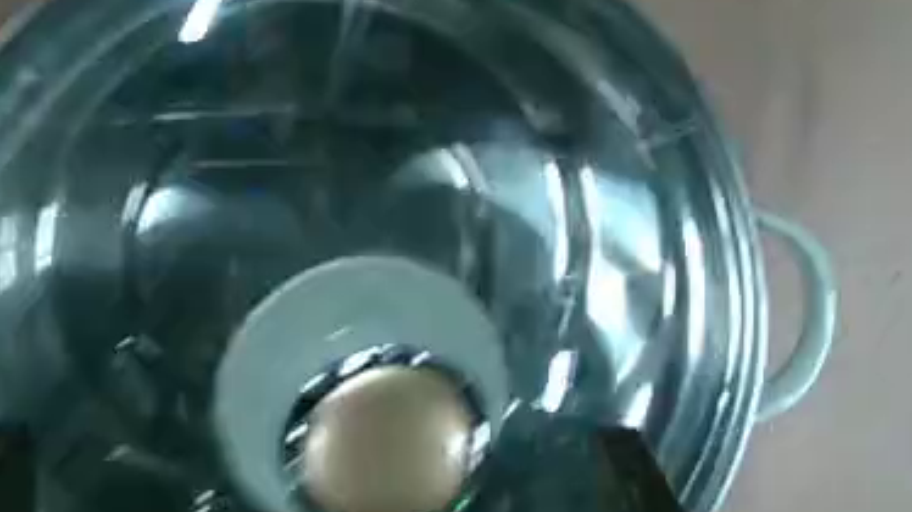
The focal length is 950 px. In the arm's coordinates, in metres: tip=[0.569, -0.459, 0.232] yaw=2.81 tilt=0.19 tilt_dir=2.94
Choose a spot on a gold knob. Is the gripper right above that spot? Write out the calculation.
Gold knob: at (379, 442)
Spot straight below the gripper: (289, 345)
Error right in the picture ≈ 0.018 m
Error up in the picture ≈ -0.017 m
Picture right, in the arm's axes = (cos(yaw), sin(yaw)) = (cos(2.81), sin(2.81)) = (-0.946, 0.326)
Picture up, in the arm's axes = (-sin(yaw), cos(yaw)) = (-0.326, -0.946)
Move = error right · picture right + error up · picture up = 0.018 · (-0.946, 0.326) + (-0.017) · (-0.326, -0.946) = (-0.011, 0.022) m
Target = tip + move = (0.569, -0.459) + (-0.011, 0.022) = (0.558, -0.437) m
Distance to move = √((-0.011)² + 0.022²) = 0.025 m
Lined up (within 0.02 m)? 0.025 ≥ 0.02, so no
